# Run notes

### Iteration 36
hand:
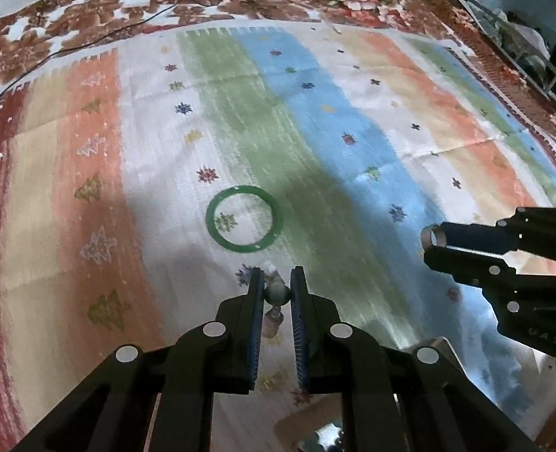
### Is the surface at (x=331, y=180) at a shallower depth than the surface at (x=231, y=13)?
yes

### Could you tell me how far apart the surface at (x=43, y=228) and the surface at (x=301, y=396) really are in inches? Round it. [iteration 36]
approx. 12 inches


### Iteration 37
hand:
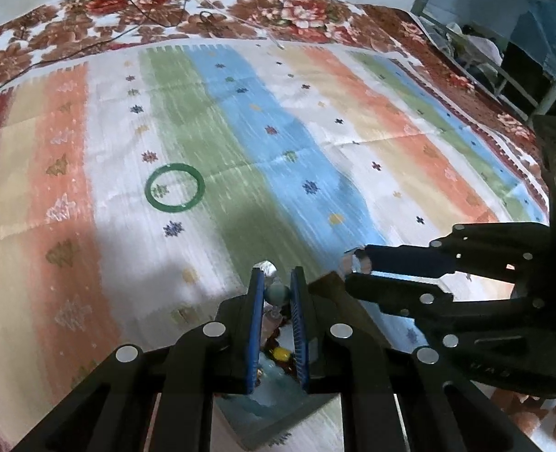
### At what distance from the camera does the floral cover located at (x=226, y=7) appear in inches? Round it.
approx. 27 inches


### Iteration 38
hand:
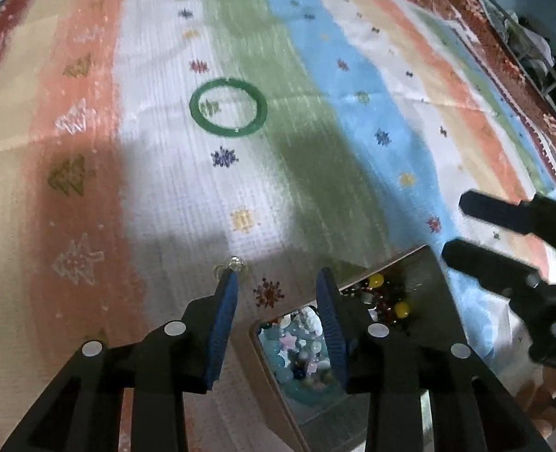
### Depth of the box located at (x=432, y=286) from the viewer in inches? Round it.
approx. 7 inches

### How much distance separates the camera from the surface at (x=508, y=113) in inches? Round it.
approx. 21 inches

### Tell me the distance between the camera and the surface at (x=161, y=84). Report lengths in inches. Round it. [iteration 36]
approx. 14 inches

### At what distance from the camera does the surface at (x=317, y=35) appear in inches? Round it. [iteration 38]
approx. 13 inches

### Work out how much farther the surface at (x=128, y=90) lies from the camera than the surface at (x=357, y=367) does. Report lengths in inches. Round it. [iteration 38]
approx. 6 inches

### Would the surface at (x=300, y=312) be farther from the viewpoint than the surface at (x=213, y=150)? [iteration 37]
no

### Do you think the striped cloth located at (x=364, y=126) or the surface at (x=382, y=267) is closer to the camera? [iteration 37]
the surface at (x=382, y=267)

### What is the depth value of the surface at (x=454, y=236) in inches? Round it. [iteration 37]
approx. 6 inches

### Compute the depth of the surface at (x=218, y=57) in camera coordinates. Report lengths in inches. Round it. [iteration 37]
approx. 21 inches

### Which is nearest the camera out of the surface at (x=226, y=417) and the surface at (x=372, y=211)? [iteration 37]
the surface at (x=226, y=417)

